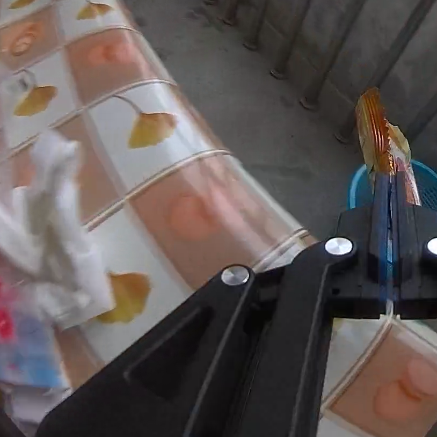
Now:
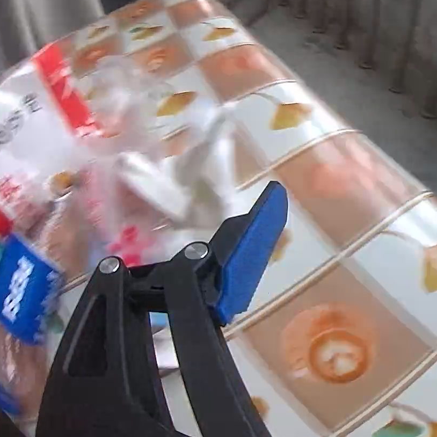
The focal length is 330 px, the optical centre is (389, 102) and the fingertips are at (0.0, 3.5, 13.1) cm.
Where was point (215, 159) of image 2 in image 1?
[59, 212]
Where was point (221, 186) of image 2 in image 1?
[68, 242]
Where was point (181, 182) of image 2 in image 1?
[32, 229]
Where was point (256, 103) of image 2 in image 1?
[117, 110]
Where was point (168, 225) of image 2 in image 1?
[27, 279]
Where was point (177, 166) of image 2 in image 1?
[28, 204]
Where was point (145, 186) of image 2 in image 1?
out of view
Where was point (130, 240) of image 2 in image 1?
out of view
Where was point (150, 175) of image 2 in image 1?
[0, 221]
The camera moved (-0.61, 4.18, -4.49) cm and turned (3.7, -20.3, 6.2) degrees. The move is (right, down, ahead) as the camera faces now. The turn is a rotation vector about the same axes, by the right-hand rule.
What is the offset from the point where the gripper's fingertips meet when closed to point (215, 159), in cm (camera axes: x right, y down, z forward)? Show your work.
Same point in image 1: (59, 212)
Lens distortion: too large to triangulate
Depth by eye ≈ 19.3 cm
Right of the camera ≈ -11.5 cm
Down from the camera ≈ 3.8 cm
From the fingertips = (right, down, depth) - fingertips = (-11.5, 3.8, 19.3) - (0.0, 3.5, 13.1) = (-11.5, 0.3, 6.2) cm
Between the fingers? no
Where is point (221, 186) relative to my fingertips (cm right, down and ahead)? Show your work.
Same point in image 1: (68, 242)
Lens distortion: too large to triangulate
Depth by eye ≈ 19.2 cm
Right of the camera ≈ -11.1 cm
Down from the camera ≈ 5.6 cm
From the fingertips = (right, down, depth) - fingertips = (-11.1, 5.6, 19.2) - (0.0, 3.5, 13.1) = (-11.1, 2.1, 6.1) cm
Between the fingers? no
